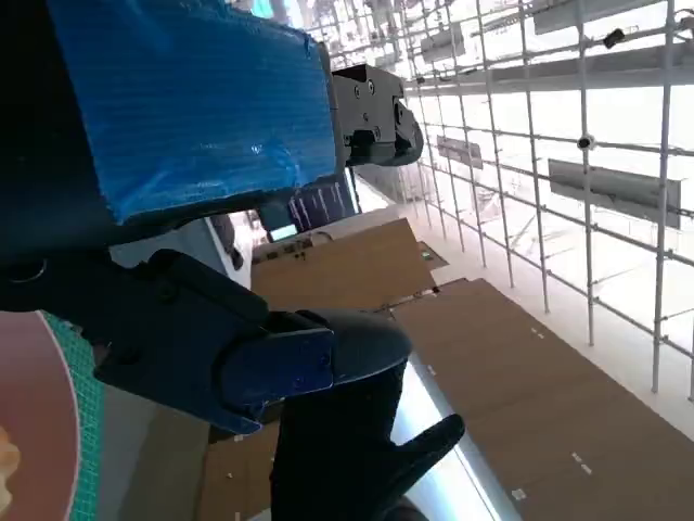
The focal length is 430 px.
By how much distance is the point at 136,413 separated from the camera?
205.6 cm

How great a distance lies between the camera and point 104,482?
5.466ft

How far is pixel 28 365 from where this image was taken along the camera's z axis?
28.8cm

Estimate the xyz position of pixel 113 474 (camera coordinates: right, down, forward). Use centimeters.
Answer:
(-95.6, 87.1, 173.3)

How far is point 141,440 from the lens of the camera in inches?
79.84

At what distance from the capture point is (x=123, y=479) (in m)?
1.779

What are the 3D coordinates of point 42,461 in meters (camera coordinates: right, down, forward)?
(-0.194, 0.127, 0.270)

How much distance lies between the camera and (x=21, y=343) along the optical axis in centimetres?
28.5

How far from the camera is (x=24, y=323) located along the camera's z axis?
0.933 feet

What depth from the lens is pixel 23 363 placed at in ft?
0.942

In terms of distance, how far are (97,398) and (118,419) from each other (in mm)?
1680

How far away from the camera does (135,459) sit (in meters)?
1.913

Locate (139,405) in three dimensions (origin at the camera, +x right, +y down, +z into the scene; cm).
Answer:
(-103.4, 71.2, 211.7)
